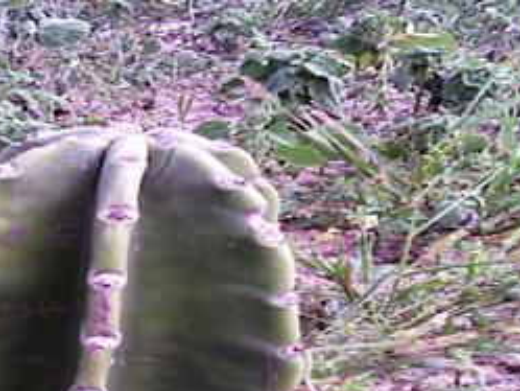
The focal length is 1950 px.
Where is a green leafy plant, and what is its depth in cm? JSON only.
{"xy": [299, 76], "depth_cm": 95.4}
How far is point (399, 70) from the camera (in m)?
1.009
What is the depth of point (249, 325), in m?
0.515
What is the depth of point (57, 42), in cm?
111.8
